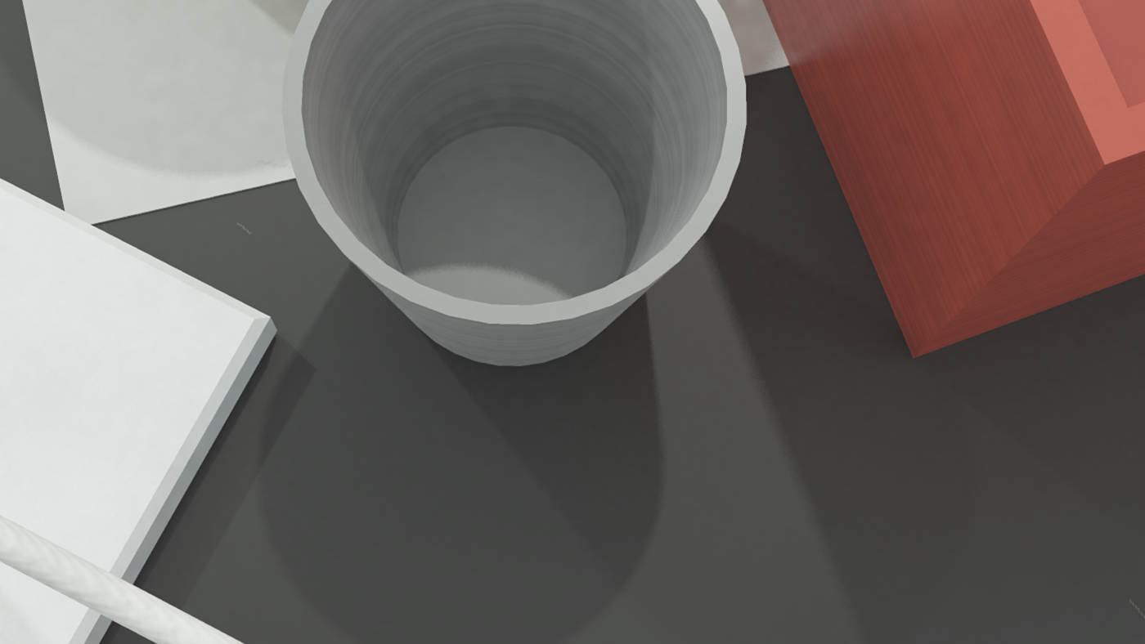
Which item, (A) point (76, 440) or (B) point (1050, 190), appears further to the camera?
(A) point (76, 440)

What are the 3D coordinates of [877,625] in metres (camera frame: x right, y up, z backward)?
(0.058, -0.057, -0.356)

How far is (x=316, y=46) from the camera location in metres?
0.30

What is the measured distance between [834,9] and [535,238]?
0.238 feet

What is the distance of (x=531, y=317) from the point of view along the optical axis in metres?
0.28

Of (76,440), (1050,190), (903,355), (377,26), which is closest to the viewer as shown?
(1050,190)

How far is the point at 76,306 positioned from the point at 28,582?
0.05 meters

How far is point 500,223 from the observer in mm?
367

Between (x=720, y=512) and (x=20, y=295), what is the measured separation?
0.451ft

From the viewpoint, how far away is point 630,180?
1.179ft

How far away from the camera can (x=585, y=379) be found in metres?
0.36

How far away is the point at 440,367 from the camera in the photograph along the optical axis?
0.36m

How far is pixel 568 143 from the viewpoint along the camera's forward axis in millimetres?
372

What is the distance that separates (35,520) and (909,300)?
0.546 ft

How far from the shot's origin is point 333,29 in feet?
0.99

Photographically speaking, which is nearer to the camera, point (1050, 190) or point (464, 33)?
point (1050, 190)

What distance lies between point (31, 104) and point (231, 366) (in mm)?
73

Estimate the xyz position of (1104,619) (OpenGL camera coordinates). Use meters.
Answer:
(0.101, -0.056, -0.358)

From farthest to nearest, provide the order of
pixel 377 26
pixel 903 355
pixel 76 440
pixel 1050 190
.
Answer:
1. pixel 903 355
2. pixel 76 440
3. pixel 377 26
4. pixel 1050 190

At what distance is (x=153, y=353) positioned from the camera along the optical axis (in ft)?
1.14

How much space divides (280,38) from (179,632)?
21.8 cm

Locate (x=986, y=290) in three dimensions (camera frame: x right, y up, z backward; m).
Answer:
(0.070, 0.005, -0.320)

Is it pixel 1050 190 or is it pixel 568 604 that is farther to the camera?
pixel 568 604
